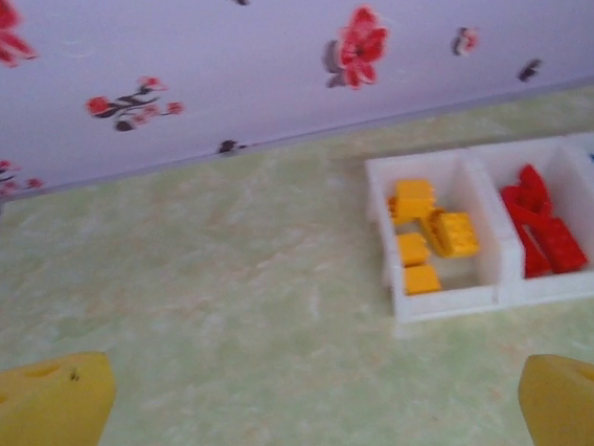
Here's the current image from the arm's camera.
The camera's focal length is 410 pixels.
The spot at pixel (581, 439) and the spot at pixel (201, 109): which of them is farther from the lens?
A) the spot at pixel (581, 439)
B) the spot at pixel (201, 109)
B) the spot at pixel (201, 109)
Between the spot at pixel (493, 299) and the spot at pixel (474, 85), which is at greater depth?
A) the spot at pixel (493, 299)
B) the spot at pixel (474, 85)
B) the spot at pixel (474, 85)
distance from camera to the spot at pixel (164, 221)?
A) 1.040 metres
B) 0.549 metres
B) 0.549 metres
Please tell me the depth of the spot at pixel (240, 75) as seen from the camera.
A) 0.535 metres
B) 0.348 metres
A) 0.535 metres
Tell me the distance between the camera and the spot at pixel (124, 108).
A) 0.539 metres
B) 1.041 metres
A) 0.539 metres
